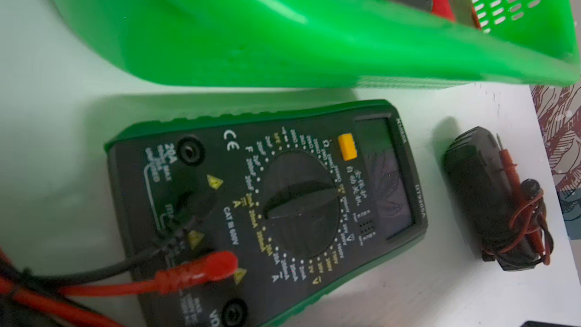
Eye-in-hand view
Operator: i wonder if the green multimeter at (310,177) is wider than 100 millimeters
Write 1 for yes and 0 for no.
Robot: 0
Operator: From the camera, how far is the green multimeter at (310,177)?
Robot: approx. 14.1 centimeters
